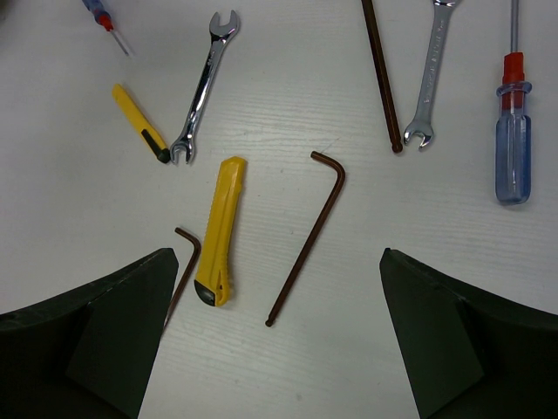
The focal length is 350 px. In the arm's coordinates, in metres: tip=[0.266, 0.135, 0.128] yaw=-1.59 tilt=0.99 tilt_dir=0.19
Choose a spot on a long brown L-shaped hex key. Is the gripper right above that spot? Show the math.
Long brown L-shaped hex key: at (310, 240)
Spot straight below the gripper: (327, 250)
Offset right in the image: about -0.012 m
Offset up in the image: about 0.008 m
Image right, in the arm's axes = (cos(yaw), sin(yaw)) = (cos(-1.59), sin(-1.59)) = (-0.019, -1.000)
Image up, in the arm's axes = (-sin(yaw), cos(yaw)) = (1.000, -0.019)
Move = offset right * image right + offset up * image up = -0.012 * (-0.019, -1.000) + 0.008 * (1.000, -0.019) = (0.008, 0.012) m
Goal = tip + move = (0.266, 0.135) + (0.008, 0.012) = (0.274, 0.147) m
Distance to move = sqrt(0.008^2 + 0.012^2) = 0.014 m
Lined up (within 0.02 m)? 0.014 < 0.02, so yes
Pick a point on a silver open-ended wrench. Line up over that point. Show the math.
Silver open-ended wrench: at (201, 87)
Spot straight below the gripper: (327, 250)
Offset right in the image: about -0.112 m
Offset up in the image: about 0.148 m
Image right, in the arm's axes = (cos(yaw), sin(yaw)) = (cos(-1.59), sin(-1.59)) = (-0.019, -1.000)
Image up, in the arm's axes = (-sin(yaw), cos(yaw)) = (1.000, -0.019)
Move = offset right * image right + offset up * image up = -0.112 * (-0.019, -1.000) + 0.148 * (1.000, -0.019) = (0.150, 0.109) m
Goal = tip + move = (0.266, 0.135) + (0.150, 0.109) = (0.416, 0.244) m
Distance to move = sqrt(0.150^2 + 0.109^2) = 0.185 m
Lined up before the move (within 0.02 m)? 0.185 >= 0.02, so no
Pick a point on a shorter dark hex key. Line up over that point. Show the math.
Shorter dark hex key: at (190, 268)
Spot straight below the gripper: (327, 250)
Offset right in the image: about -0.122 m
Offset up in the image: about -0.016 m
Image right, in the arm's axes = (cos(yaw), sin(yaw)) = (cos(-1.59), sin(-1.59)) = (-0.019, -1.000)
Image up, in the arm's axes = (-sin(yaw), cos(yaw)) = (1.000, -0.019)
Move = offset right * image right + offset up * image up = -0.122 * (-0.019, -1.000) + (-0.016) * (1.000, -0.019) = (-0.014, 0.122) m
Goal = tip + move = (0.266, 0.135) + (-0.014, 0.122) = (0.252, 0.257) m
Distance to move = sqrt((-0.014)^2 + 0.122^2) = 0.123 m
Lined up before the move (within 0.02 m)? 0.123 >= 0.02, so no
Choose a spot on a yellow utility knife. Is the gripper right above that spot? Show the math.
Yellow utility knife: at (220, 230)
Spot straight below the gripper: (327, 250)
Offset right in the image: about -0.087 m
Offset up in the image: about 0.016 m
Image right, in the arm's axes = (cos(yaw), sin(yaw)) = (cos(-1.59), sin(-1.59)) = (-0.019, -1.000)
Image up, in the arm's axes = (-sin(yaw), cos(yaw)) = (1.000, -0.019)
Move = offset right * image right + offset up * image up = -0.087 * (-0.019, -1.000) + 0.016 * (1.000, -0.019) = (0.018, 0.087) m
Goal = tip + move = (0.266, 0.135) + (0.018, 0.087) = (0.284, 0.222) m
Distance to move = sqrt(0.018^2 + 0.087^2) = 0.089 m
Lined up (within 0.02 m)? 0.089 >= 0.02, so no
